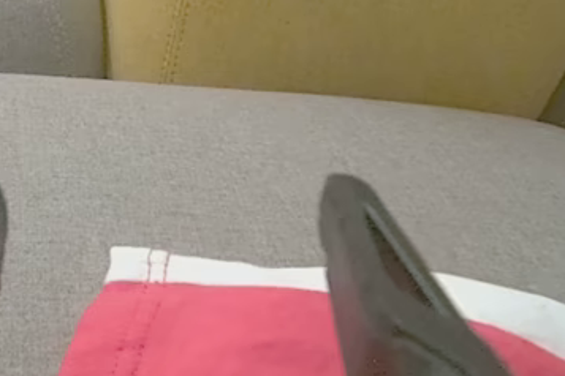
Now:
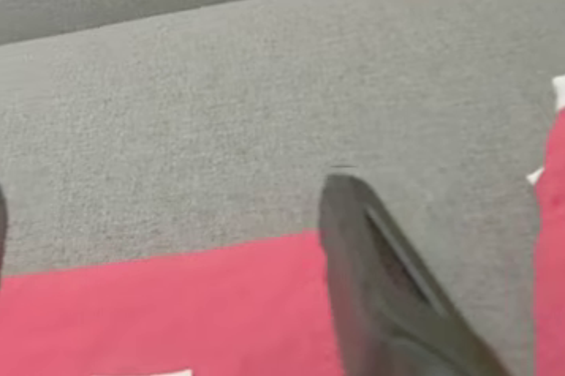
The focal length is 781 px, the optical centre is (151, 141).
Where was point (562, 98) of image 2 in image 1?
[112, 271]
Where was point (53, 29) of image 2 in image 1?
out of view
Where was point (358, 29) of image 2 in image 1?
out of view
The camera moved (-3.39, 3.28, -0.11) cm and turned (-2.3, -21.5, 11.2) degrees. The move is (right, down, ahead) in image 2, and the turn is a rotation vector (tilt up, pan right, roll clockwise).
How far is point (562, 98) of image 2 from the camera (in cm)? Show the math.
Match in image 1: (112, 271)
Lens distortion: small
Without the rotation = (112, 271) rotated by (2.3, 21.5, -11.2) degrees = (437, 221)
Disparity in x = 437 − 562 = -125 px
Pixels from centre = 437 − 151 = 286 px
Depth = (focal length × move right − pixels from centre × move ahead) / disparity = (781 × (-3.39) − 286 × (-0.11)) / (-125) = (-2647.59 − (-31.46)) / (-125) = -2616.13 / (-125) = 20.9 cm
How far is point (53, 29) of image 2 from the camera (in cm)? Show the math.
Match in image 1: out of view, so can't triangulate
Depth by eye ≈ 52.9 cm
